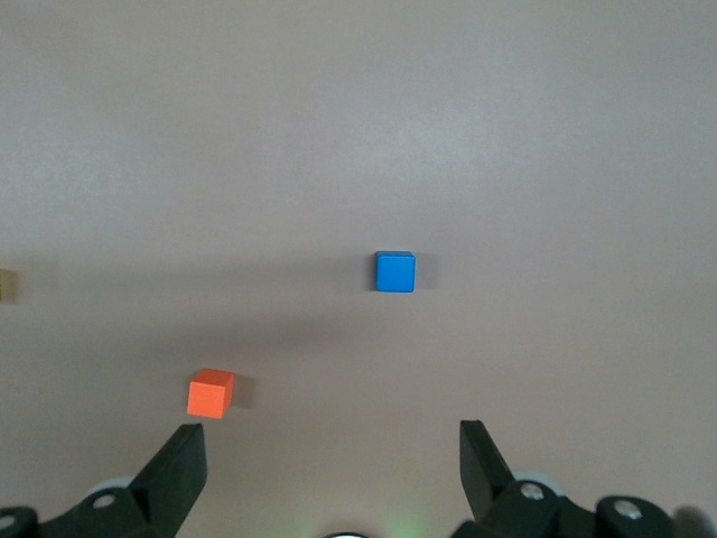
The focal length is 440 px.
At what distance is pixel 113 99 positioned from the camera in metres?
0.58

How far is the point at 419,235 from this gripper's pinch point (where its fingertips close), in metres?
0.47

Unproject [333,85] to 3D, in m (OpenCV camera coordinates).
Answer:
(-0.038, -0.249, 0.580)

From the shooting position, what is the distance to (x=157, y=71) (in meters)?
0.58

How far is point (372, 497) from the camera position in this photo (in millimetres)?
685

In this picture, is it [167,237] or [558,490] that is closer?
[167,237]

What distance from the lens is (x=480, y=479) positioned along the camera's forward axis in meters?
0.12

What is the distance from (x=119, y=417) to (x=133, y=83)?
1.608ft

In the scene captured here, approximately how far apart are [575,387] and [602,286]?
0.16 m

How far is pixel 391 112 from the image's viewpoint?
0.59 meters

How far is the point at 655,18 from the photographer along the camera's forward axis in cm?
56.5

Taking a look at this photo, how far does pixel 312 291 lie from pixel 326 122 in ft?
0.78

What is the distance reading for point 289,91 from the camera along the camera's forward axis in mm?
582

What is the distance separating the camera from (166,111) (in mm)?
586

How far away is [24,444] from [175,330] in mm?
311

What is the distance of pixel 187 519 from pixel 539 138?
79.0cm

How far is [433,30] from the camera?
1.864 ft

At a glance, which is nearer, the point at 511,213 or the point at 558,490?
the point at 511,213

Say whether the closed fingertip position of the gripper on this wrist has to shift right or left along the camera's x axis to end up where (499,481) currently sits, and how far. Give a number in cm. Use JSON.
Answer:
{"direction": "right", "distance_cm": 4.7}

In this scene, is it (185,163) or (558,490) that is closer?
(185,163)

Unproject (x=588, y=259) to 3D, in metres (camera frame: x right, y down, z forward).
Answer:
(0.327, -0.016, 0.620)

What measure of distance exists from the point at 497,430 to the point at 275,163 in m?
0.52

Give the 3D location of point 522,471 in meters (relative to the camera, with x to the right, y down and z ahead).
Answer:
(0.254, 0.316, 0.678)

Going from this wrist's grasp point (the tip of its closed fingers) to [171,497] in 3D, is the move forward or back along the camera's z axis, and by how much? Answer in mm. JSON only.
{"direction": "back", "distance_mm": 40}

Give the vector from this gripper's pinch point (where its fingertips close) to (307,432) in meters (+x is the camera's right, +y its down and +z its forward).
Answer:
(-0.072, 0.189, 0.503)
